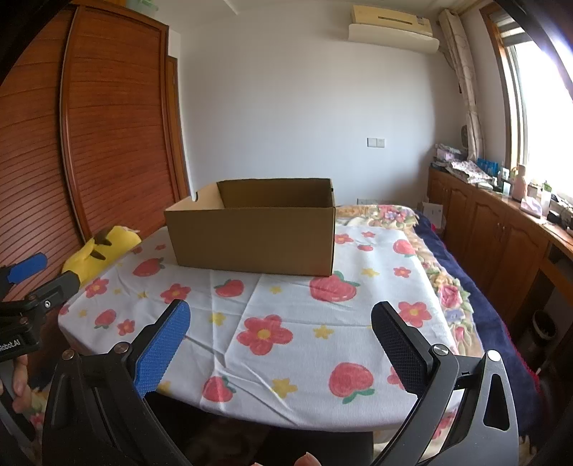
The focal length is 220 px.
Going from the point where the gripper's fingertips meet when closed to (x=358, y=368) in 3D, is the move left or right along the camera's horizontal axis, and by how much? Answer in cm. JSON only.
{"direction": "right", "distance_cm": 8.5}

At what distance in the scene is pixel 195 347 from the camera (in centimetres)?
24.0

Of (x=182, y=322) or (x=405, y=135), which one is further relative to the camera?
(x=405, y=135)

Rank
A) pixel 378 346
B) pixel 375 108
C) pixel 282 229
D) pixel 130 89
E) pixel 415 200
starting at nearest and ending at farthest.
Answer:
pixel 378 346 → pixel 282 229 → pixel 130 89 → pixel 375 108 → pixel 415 200

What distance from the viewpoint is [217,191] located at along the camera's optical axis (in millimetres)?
566

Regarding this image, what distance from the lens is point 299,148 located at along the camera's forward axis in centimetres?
193.3

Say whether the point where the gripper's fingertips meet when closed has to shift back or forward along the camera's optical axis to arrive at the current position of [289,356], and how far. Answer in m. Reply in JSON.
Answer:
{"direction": "forward", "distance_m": 0.099}

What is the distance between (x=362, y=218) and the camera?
1212 millimetres

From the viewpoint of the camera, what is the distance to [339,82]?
158.0 centimetres

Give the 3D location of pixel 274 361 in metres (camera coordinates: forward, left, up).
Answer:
(0.223, 0.006, -0.140)

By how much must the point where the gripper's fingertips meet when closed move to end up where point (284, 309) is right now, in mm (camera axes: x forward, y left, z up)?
(173, -4, -65)

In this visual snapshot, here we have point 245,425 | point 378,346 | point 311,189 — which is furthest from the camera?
point 311,189

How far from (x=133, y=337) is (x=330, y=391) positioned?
10.62 inches

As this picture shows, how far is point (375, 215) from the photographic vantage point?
1.22 m

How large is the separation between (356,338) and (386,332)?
0.18m

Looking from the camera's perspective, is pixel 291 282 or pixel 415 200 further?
pixel 415 200

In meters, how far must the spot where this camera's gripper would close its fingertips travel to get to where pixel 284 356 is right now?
0.14

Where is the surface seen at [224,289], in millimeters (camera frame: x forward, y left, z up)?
(348, 92, -85)

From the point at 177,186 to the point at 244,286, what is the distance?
1.14 m

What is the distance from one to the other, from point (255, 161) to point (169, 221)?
72.12 inches

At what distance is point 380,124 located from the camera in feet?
5.52

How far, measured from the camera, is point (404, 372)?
6.4 centimetres

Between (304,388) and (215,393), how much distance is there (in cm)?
9.3

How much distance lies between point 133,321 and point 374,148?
6.916ft

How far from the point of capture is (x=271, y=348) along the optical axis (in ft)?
0.79

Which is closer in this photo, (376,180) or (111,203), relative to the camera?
(111,203)

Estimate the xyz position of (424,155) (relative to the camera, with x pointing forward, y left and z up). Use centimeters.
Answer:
(170.2, -139.0, 79.9)
